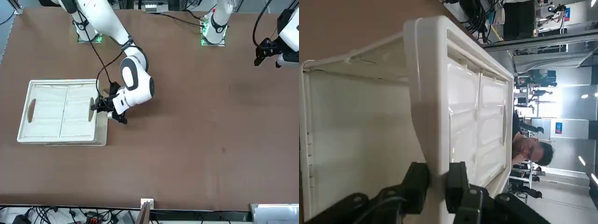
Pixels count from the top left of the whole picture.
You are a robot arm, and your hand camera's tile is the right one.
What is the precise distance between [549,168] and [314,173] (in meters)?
7.343

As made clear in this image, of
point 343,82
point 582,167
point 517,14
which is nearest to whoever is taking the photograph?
point 343,82

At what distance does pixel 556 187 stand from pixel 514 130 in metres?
6.093

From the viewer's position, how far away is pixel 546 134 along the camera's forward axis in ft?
20.315

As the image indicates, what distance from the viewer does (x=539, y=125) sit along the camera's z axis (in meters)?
6.260

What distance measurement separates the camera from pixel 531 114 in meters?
6.322

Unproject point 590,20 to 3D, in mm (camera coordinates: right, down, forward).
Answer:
(3842, -2548, 4907)

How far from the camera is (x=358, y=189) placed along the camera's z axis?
12.93 inches

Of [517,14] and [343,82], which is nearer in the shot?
[343,82]

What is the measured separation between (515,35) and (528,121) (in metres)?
3.075

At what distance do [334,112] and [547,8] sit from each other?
19.615 ft

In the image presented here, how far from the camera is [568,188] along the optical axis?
5.964 m

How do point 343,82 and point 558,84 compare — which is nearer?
point 343,82

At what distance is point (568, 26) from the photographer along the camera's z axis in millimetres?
5136

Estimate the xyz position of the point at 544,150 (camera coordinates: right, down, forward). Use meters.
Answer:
(0.695, 0.266, 1.321)

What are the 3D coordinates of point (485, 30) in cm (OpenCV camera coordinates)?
(18.2, -42.4, 90.8)

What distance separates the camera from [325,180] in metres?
0.284

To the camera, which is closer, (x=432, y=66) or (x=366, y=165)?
(x=432, y=66)

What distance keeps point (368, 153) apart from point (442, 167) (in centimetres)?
27.3

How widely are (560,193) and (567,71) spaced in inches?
159.82

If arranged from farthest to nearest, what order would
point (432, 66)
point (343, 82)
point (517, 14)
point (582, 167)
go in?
1. point (582, 167)
2. point (517, 14)
3. point (343, 82)
4. point (432, 66)

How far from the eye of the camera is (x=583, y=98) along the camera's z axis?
573.0 cm

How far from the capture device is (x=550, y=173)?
630.7cm
